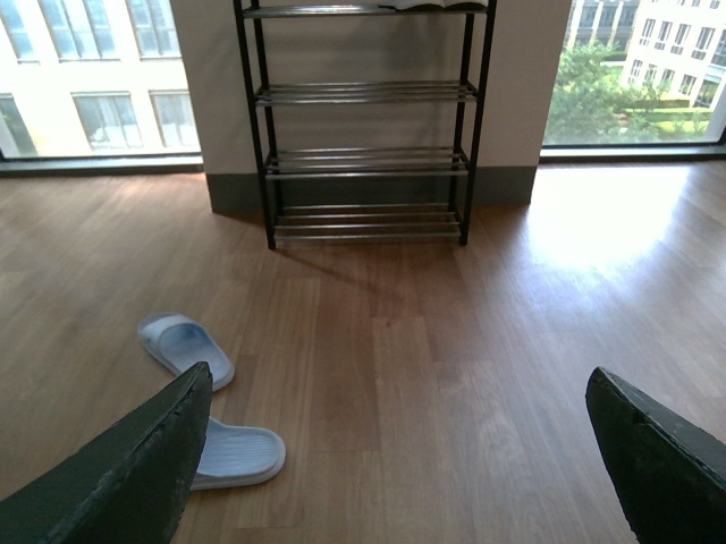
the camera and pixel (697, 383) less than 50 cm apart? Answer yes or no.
No

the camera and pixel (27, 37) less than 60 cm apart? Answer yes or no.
No

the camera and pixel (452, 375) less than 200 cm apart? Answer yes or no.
Yes

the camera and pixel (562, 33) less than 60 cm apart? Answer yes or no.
No

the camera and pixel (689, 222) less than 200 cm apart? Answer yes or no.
Yes

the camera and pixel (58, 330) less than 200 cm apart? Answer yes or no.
Yes

